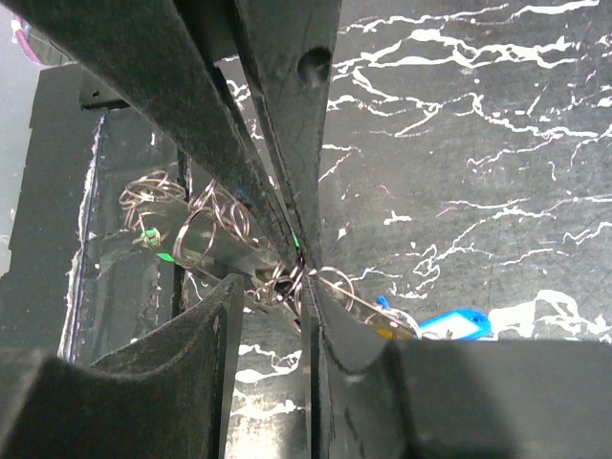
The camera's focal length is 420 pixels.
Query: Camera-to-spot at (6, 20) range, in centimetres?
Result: 38.4 centimeters
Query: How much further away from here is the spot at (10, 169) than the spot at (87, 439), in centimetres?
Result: 26.2 centimeters
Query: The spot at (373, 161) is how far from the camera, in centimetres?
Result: 27.6 centimeters
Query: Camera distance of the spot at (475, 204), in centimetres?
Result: 25.6 centimeters
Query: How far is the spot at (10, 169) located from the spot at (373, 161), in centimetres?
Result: 26.9 centimeters
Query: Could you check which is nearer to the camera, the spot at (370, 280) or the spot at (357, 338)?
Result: the spot at (357, 338)
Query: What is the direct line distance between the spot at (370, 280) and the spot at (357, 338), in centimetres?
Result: 15.9 centimeters
